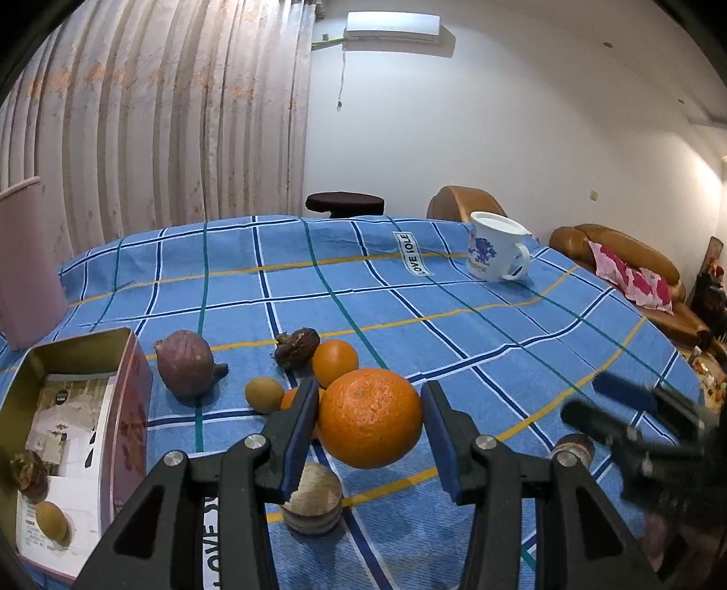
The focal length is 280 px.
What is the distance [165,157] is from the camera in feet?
3.125

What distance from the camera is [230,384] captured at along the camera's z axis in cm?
19.9

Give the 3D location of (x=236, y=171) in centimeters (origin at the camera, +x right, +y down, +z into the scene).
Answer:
(-79.3, -78.9, 153.7)

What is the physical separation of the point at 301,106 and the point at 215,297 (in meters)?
2.440

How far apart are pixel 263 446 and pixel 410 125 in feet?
8.826

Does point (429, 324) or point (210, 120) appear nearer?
point (429, 324)

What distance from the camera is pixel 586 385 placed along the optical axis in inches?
8.20

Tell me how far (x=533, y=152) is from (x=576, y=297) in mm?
2516

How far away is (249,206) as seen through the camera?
179.8cm

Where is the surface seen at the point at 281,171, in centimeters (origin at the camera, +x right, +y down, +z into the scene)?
(-66.1, -101.1, 209.1)

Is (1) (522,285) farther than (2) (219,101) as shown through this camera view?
No

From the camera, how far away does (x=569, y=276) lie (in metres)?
0.386

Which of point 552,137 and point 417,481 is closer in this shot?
point 417,481

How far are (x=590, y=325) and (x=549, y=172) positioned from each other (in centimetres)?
262.7

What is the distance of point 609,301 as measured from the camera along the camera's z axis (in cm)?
31.1

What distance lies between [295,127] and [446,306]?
2.370 meters

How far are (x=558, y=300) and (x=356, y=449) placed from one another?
40.9 cm

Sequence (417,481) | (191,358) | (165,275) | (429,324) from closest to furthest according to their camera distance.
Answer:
(417,481)
(191,358)
(429,324)
(165,275)

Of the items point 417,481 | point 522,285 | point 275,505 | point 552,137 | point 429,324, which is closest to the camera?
point 275,505

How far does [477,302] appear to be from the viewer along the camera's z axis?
14.10 inches

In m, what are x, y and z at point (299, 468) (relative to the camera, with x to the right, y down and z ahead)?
(-0.021, 0.055, 0.076)

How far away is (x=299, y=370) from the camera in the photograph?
222mm

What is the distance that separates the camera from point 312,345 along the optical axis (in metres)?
0.218
